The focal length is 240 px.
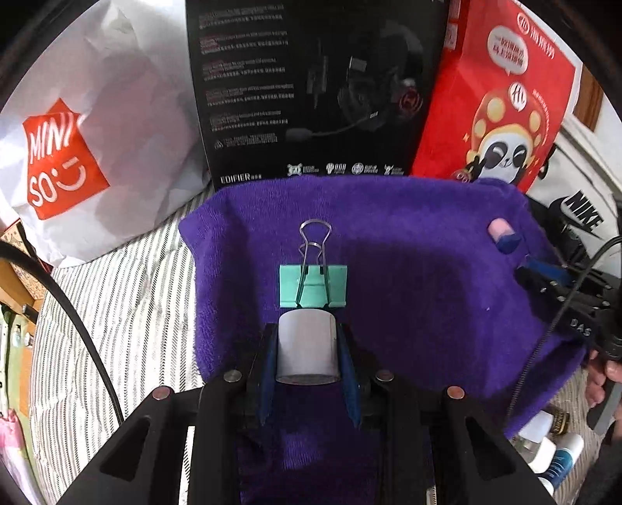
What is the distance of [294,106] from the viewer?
0.160 metres

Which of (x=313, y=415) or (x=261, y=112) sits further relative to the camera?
(x=261, y=112)

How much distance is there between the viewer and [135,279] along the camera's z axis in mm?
163

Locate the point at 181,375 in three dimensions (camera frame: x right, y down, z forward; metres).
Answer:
(-0.079, 0.067, 0.126)

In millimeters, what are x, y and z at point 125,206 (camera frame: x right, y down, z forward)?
(-143, -50, 143)

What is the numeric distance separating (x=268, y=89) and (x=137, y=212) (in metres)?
0.146

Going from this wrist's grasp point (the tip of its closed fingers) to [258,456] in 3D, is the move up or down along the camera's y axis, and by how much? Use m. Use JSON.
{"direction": "down", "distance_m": 0.046}

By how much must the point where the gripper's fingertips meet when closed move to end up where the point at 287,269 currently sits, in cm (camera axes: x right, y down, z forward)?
(-1.1, -3.5, 1.1)

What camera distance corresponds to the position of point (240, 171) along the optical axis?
7.98 inches

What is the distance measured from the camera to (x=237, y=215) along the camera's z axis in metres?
0.163

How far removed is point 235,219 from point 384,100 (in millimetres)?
161

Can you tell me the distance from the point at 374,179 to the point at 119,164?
0.637 ft

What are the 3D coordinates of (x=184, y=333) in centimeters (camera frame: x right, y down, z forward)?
(-8.3, 4.3, 14.2)

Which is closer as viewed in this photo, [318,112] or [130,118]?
[130,118]

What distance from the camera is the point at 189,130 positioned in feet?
0.534

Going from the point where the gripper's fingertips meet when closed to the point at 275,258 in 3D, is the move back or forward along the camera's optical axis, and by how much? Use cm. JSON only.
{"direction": "forward", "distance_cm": 3.7}

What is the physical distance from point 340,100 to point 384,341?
186 mm

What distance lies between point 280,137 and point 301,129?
19 millimetres

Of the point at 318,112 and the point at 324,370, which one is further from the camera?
the point at 318,112

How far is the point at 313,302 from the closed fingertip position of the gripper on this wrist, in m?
0.021

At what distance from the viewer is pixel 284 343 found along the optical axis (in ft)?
0.330

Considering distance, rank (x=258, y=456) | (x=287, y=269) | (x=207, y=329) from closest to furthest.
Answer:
(x=258, y=456) → (x=207, y=329) → (x=287, y=269)

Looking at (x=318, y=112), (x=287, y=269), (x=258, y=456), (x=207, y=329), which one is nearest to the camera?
(x=258, y=456)

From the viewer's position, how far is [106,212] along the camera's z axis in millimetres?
131

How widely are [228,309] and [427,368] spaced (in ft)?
0.410

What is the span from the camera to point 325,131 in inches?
7.22

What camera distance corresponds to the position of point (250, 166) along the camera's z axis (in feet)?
0.659
